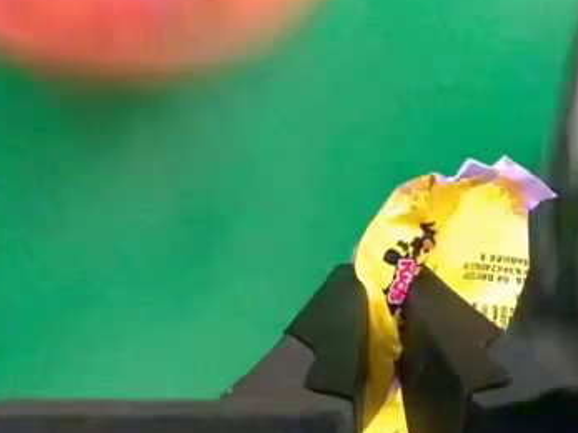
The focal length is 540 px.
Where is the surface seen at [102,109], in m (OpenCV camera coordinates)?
(-0.084, -0.049, 0.249)

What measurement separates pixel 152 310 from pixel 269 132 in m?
0.104

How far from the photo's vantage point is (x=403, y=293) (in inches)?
3.53

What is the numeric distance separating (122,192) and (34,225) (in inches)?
1.53

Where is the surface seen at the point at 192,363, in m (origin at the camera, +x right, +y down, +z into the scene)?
(-0.046, 0.071, 0.267)

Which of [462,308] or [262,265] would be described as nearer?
[462,308]

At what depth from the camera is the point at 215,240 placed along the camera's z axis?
27.0 cm

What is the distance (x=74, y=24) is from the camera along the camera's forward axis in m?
0.222

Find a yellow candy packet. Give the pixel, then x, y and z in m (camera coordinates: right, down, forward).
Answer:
(450, 270), at (0.030, 0.010, 0.099)

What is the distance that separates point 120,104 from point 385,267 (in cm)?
19.2

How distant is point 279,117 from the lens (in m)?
0.280

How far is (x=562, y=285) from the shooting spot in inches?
13.68

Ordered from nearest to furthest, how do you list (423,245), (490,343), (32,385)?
(490,343), (423,245), (32,385)

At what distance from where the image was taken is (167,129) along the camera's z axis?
25.9cm

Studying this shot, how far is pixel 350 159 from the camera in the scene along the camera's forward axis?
0.296 metres

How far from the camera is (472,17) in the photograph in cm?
32.4

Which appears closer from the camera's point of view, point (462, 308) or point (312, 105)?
point (462, 308)

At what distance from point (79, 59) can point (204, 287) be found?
118 mm
